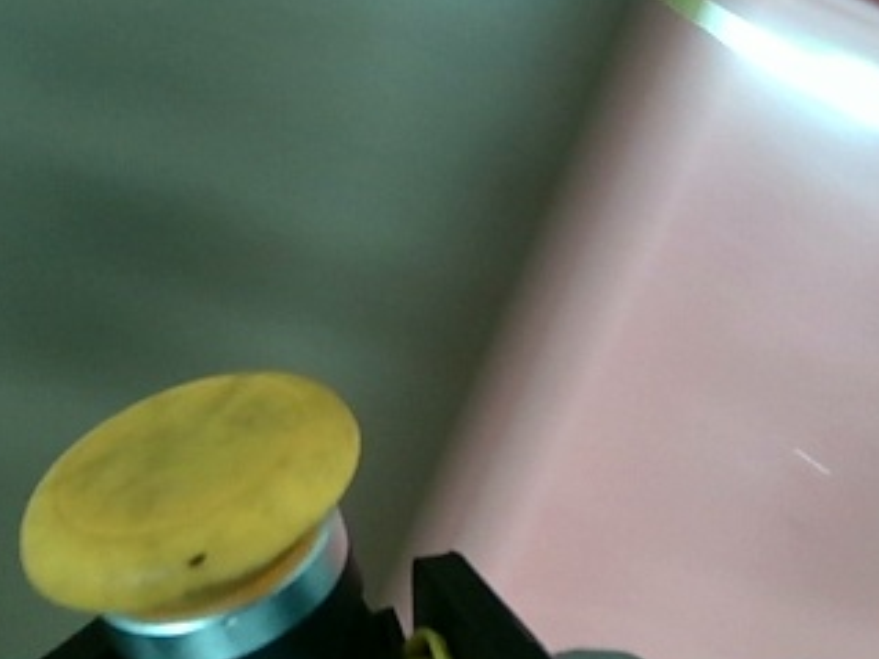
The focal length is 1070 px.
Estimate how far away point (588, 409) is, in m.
0.354
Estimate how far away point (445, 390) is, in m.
0.351
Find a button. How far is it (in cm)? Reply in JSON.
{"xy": [194, 503], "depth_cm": 11.8}
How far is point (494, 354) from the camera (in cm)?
34.9
